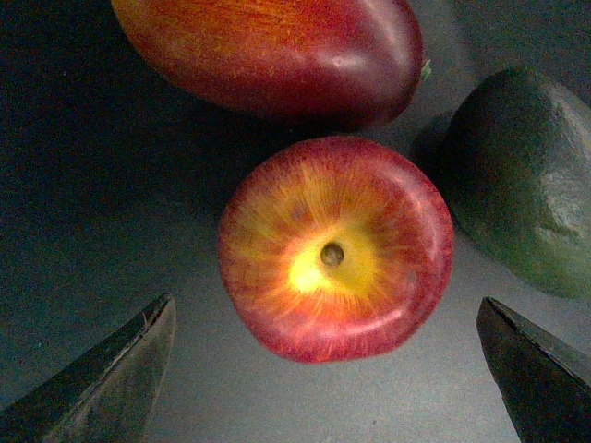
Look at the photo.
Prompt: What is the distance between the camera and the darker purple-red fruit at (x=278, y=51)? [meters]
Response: The darker purple-red fruit at (x=278, y=51) sits about 0.100m away.

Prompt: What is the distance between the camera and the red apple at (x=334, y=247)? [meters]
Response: The red apple at (x=334, y=247) sits about 0.100m away.

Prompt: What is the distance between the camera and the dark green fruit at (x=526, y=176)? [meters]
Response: The dark green fruit at (x=526, y=176) sits about 0.117m away.

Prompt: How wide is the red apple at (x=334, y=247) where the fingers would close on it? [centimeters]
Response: Roughly 6.5cm.

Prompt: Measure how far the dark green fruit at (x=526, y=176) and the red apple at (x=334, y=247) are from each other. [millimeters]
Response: Approximately 70mm.

